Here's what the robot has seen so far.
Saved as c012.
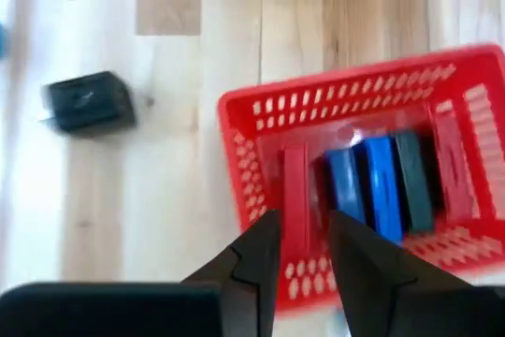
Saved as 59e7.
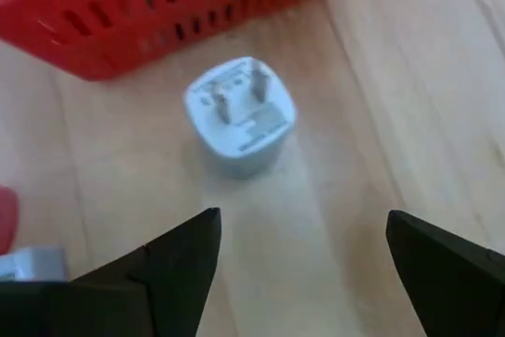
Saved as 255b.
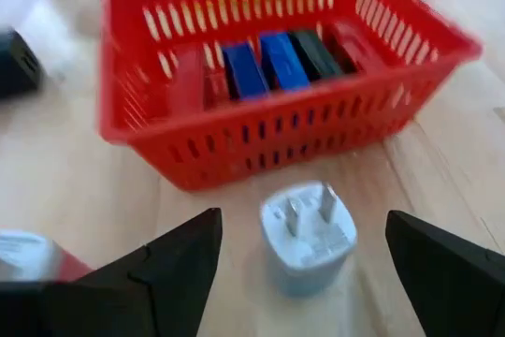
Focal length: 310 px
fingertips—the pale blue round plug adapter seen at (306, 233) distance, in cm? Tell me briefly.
About 0.8 cm.
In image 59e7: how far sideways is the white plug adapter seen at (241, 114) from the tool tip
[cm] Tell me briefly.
2.1 cm left.
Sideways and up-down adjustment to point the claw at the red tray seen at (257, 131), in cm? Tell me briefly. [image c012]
Move the gripper 2.3 cm left and 1.0 cm up.
